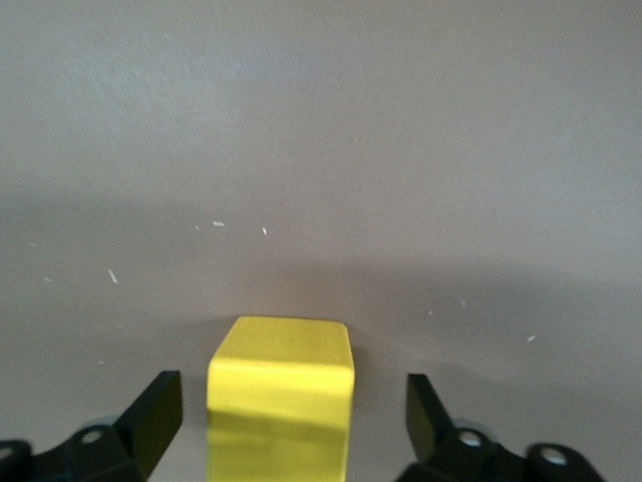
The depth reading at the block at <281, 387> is 13.0 centimeters.
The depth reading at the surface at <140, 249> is 17.1 centimeters.
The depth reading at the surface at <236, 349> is 14.1 centimeters.
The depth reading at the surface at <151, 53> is 15.9 centimeters.
